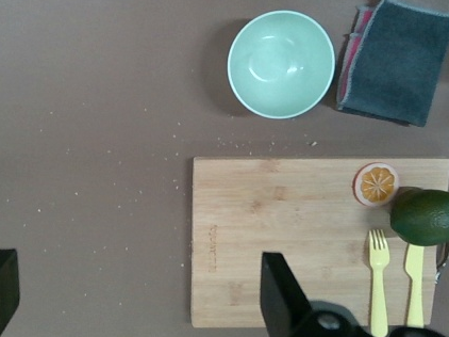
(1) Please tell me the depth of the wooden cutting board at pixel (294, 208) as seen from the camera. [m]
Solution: About 0.526 meters
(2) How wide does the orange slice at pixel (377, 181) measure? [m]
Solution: About 0.057 meters
